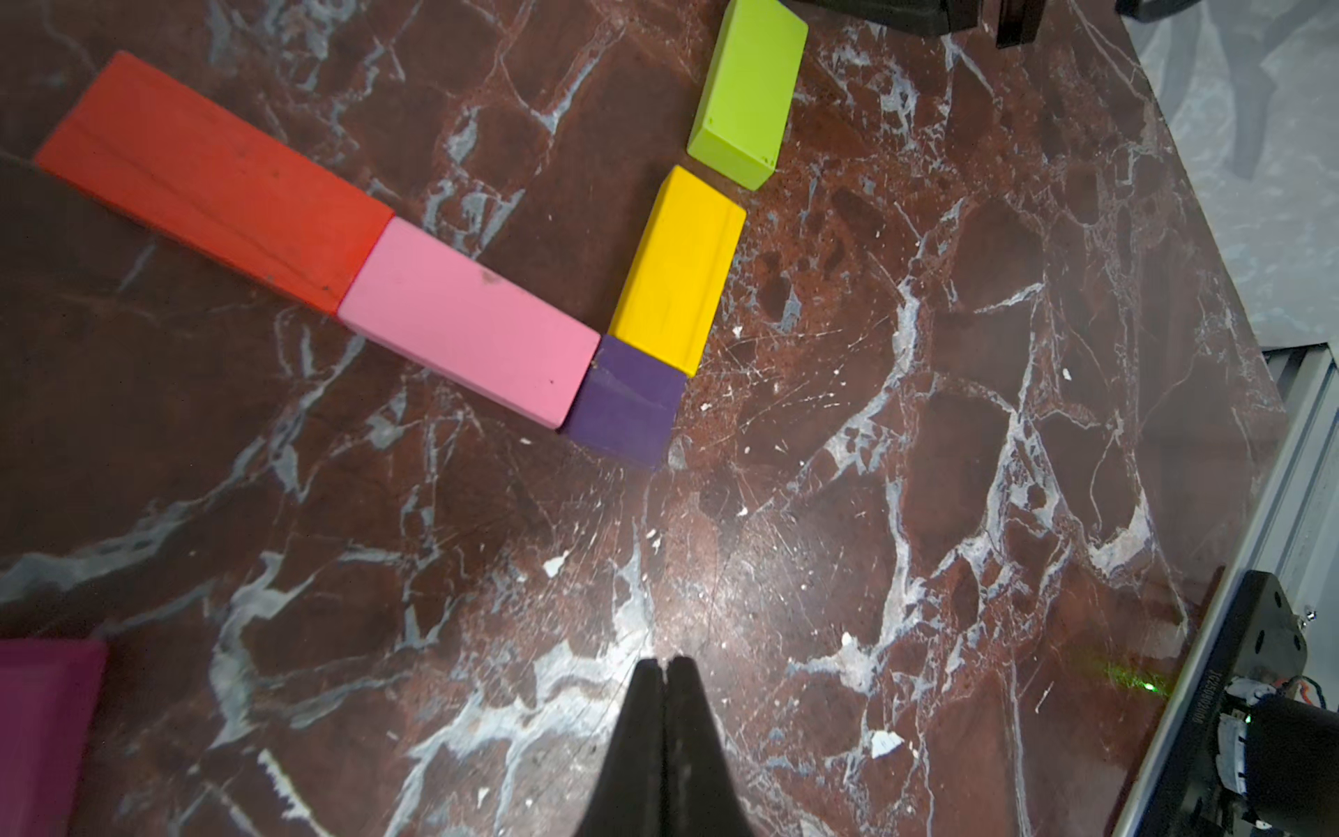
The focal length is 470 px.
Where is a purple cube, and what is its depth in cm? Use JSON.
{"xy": [625, 408], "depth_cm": 14.0}
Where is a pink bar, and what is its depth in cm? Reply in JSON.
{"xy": [429, 303], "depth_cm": 12.2}
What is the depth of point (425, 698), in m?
0.128
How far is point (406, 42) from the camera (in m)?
0.138
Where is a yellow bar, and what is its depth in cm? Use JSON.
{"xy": [685, 254], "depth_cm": 15.2}
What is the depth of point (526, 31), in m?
0.152
